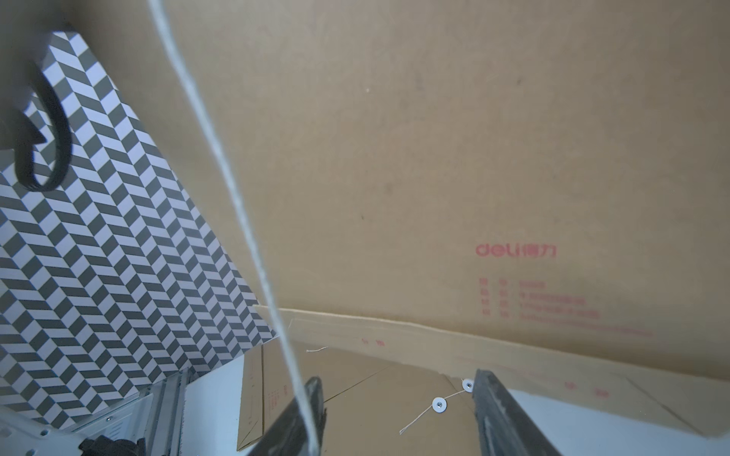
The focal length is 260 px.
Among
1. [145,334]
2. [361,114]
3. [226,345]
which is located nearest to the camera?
[361,114]

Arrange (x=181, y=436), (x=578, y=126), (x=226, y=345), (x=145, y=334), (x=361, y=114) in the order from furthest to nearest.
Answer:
(x=226, y=345), (x=145, y=334), (x=181, y=436), (x=361, y=114), (x=578, y=126)

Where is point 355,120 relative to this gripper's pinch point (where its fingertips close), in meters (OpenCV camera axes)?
(-0.015, -0.092, -0.001)

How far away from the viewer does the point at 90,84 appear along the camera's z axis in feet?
1.32

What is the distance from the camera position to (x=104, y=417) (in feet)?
1.63

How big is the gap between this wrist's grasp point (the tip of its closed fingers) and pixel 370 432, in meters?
0.39

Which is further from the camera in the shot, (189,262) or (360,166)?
(189,262)

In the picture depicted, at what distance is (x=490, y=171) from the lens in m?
0.08

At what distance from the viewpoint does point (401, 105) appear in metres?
0.08

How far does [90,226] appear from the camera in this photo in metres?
0.45

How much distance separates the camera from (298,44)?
8.7 cm

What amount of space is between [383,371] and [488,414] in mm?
455

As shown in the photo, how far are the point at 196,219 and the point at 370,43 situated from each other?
59.3cm

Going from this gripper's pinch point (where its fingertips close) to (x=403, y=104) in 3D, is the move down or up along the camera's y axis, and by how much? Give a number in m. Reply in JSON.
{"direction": "up", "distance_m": 0.092}

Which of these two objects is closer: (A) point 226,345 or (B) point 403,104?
(B) point 403,104

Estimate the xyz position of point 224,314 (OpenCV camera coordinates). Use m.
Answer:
(-0.378, 0.170, 0.603)

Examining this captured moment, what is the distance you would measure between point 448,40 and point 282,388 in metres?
0.58

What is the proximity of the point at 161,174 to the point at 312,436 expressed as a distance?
58.9 cm

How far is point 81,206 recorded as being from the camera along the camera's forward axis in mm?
437

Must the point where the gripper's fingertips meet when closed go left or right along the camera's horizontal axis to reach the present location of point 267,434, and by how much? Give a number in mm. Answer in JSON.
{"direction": "left", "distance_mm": 36}

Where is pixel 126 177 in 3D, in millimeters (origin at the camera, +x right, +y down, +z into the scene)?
(-464, -102, 456)

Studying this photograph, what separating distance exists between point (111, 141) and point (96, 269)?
0.22 meters

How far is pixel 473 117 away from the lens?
77 mm

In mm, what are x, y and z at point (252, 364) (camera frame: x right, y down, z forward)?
(-289, 261, 562)

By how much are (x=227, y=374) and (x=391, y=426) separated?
382 mm

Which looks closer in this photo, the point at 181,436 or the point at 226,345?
the point at 181,436

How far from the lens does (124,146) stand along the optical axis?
445mm
